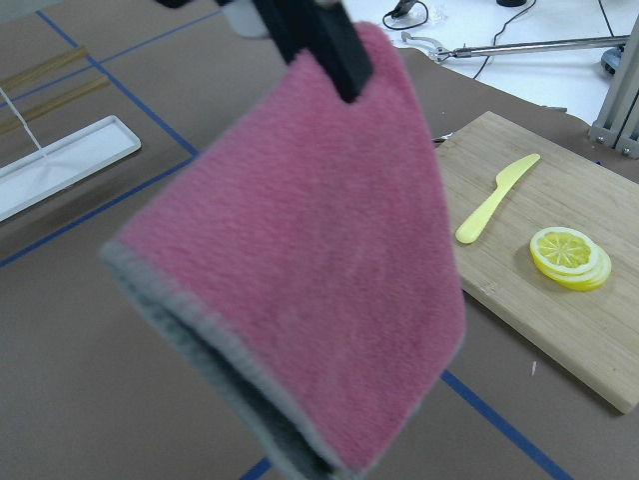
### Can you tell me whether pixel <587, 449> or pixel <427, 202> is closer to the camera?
Pixel <427, 202>

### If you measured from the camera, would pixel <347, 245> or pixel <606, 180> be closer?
Pixel <347, 245>

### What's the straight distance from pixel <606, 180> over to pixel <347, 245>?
48.2 centimeters

